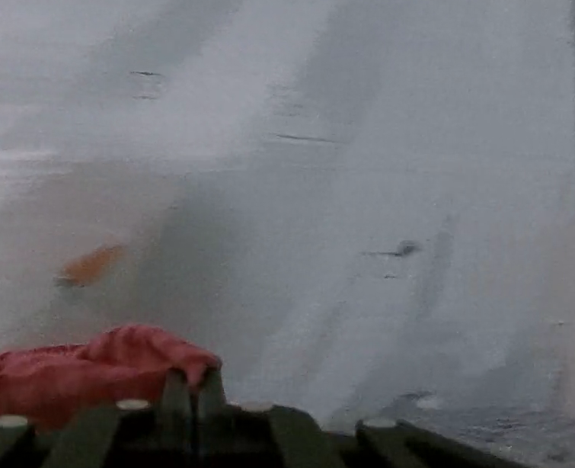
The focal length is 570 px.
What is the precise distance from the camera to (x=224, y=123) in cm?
55.5

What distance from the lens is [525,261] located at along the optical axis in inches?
24.60

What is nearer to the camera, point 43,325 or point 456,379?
point 43,325

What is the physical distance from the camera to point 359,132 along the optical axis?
0.582 meters

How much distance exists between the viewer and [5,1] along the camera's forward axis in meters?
0.507

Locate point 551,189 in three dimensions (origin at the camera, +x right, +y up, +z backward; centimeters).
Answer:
(31.6, 5.2, -61.6)

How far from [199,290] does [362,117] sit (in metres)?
0.246

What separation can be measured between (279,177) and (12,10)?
1.104 ft

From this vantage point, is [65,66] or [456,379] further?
[456,379]

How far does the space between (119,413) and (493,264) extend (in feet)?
1.958

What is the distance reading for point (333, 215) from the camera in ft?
1.928

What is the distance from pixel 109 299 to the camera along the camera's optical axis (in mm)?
549

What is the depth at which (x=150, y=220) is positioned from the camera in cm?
55.0

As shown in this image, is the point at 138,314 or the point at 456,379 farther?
the point at 456,379

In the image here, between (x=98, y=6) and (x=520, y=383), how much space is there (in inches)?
25.74

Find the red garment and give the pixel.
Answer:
[32,382]

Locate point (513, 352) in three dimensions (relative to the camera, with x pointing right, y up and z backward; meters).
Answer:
(0.280, -0.142, -0.639)

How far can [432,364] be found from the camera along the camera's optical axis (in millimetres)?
635
